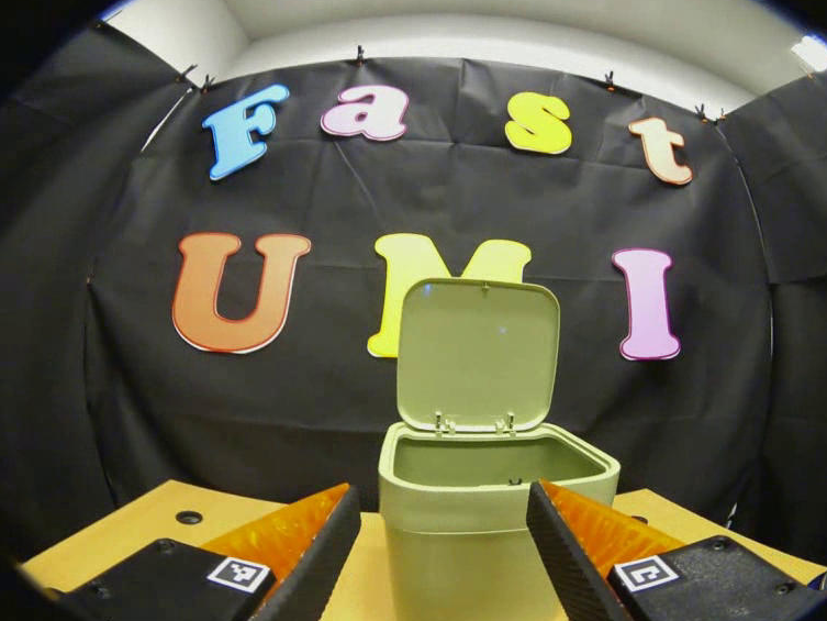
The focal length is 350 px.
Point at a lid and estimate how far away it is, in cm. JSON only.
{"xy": [478, 342], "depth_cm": 38.2}
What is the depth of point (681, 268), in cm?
71.2
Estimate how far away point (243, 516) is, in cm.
48.4
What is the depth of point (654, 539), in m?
0.084
